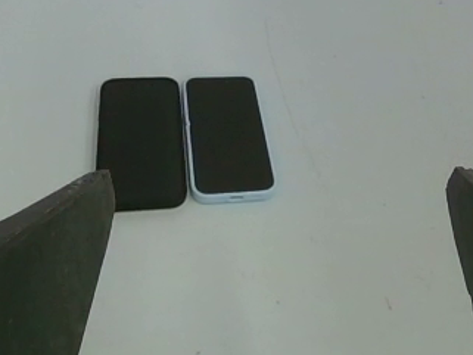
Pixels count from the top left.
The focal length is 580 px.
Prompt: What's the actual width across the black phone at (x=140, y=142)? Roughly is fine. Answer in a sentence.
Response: The estimated width of the black phone at (x=140, y=142) is 0.08 m.

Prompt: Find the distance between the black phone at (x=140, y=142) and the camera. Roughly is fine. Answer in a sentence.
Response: The distance between the lens and the black phone at (x=140, y=142) is 0.52 m.

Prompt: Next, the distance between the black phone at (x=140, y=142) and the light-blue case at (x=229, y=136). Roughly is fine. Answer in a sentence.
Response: The distance from the black phone at (x=140, y=142) to the light-blue case at (x=229, y=136) is 0.08 m.

